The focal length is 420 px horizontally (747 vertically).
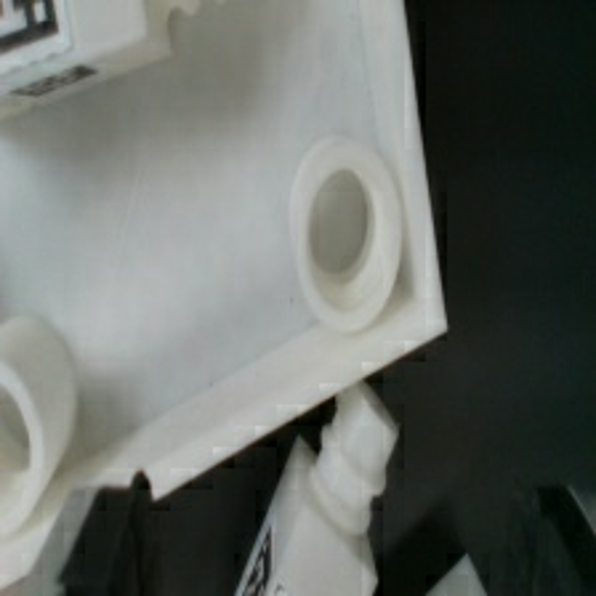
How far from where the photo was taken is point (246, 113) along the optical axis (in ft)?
0.47

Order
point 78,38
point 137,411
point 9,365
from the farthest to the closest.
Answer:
point 137,411, point 9,365, point 78,38

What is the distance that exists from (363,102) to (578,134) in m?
0.08

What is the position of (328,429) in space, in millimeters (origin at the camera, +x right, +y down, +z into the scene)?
(9, 27, 149)

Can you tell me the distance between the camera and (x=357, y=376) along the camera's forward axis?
0.13 meters

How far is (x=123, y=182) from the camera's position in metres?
0.14

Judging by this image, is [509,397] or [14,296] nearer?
[14,296]

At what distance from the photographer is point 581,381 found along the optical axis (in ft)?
0.56

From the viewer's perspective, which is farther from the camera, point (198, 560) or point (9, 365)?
point (198, 560)

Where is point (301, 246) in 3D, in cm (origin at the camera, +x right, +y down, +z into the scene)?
(0.0, -0.8, 12.6)

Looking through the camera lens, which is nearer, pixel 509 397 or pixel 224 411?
pixel 224 411

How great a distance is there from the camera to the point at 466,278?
0.528 feet

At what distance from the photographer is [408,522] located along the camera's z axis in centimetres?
17.3

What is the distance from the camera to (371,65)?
0.464ft

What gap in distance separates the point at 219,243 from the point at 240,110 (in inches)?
1.07

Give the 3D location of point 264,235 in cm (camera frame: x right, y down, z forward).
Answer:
(-1.3, -1.2, 15.0)

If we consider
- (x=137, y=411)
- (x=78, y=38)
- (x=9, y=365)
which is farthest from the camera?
(x=137, y=411)

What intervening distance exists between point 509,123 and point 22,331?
0.578 feet

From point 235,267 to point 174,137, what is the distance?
0.106ft

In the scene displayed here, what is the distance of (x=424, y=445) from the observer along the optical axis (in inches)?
6.64

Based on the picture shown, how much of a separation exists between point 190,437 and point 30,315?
6.2cm

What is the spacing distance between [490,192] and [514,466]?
0.07 metres

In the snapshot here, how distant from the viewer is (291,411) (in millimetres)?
135
